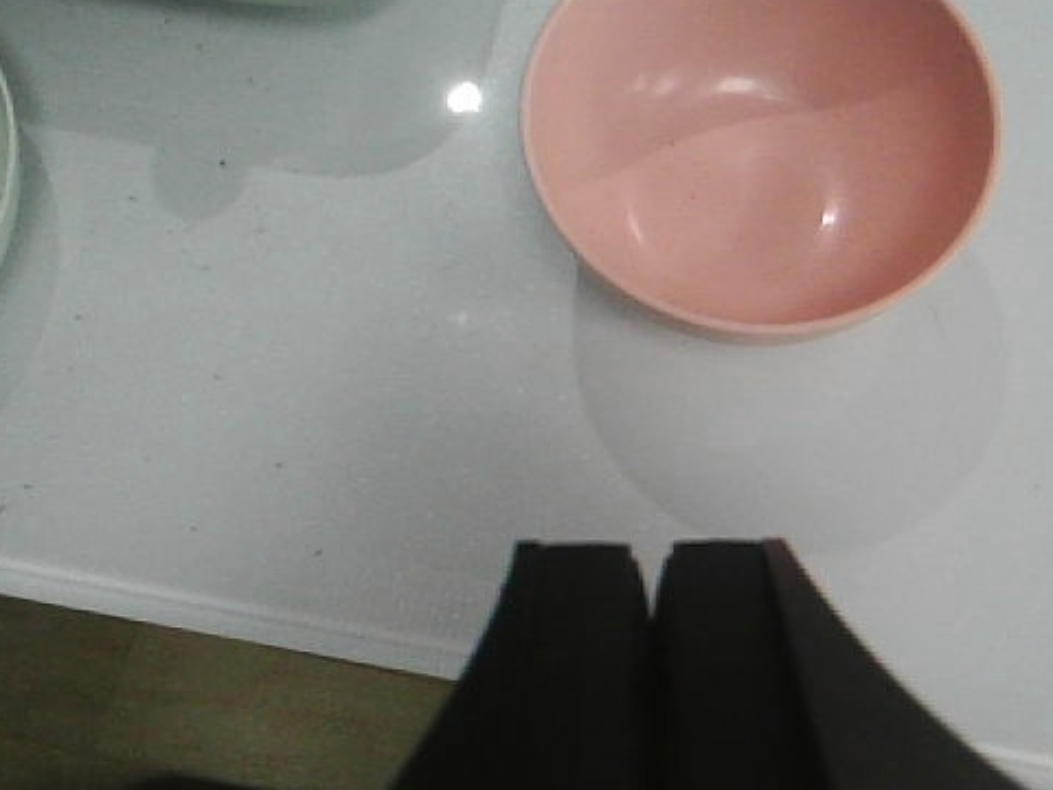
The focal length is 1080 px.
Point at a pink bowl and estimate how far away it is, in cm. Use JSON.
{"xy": [757, 104], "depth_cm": 35.9}
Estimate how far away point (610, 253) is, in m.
0.323
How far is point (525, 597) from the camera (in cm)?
9.8
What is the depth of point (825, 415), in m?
0.335
